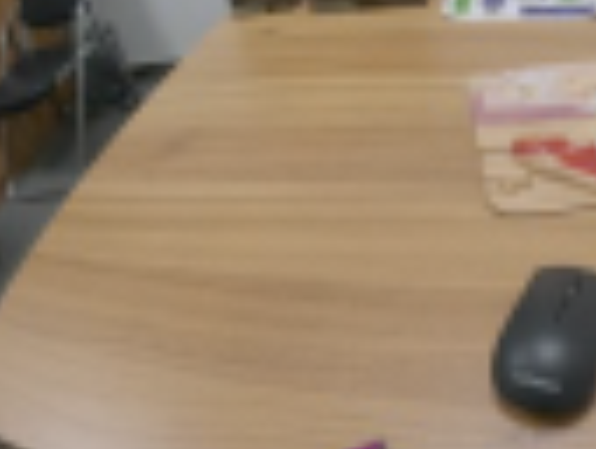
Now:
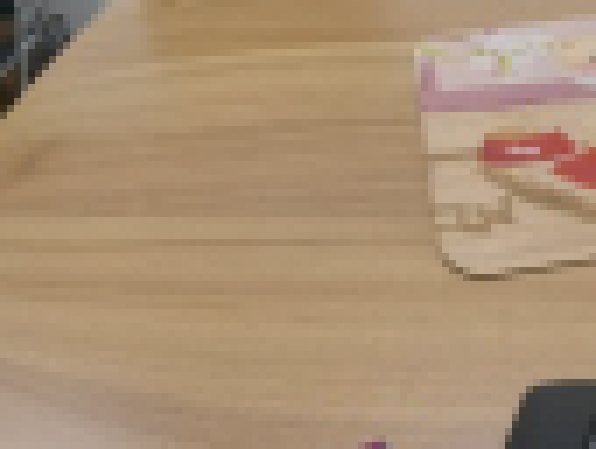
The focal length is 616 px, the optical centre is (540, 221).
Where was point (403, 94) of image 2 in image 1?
[460, 111]
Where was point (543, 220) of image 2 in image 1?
[549, 187]
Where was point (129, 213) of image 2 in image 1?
[273, 178]
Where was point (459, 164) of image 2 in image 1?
[498, 154]
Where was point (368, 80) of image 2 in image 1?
[435, 100]
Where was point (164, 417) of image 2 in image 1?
[314, 290]
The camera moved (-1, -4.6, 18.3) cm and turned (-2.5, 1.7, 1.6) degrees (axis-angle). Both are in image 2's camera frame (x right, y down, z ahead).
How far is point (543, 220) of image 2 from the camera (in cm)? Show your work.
Match in image 1: (549, 187)
Lens distortion: small
With the camera's turn undone = (549, 187) rotated by (2.5, -1.7, -1.6) degrees = (529, 160)
Parallax in y = 160 - 220 = -60 px
Pixels from centre = 160 - 221 = -61 px
Depth = (focal length * move down - pixels from centre * move ahead) / parallax = (616 * (-4.6) - (-61) * 18.3) / (-60) = (-2833.6 - (-1116.3)) / (-60) = -1717.3 / (-60) = 28.6 cm
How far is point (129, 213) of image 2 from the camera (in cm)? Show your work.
Match in image 1: (273, 178)
Lens distortion: too large to triangulate
Estimated depth: about 28.3 cm
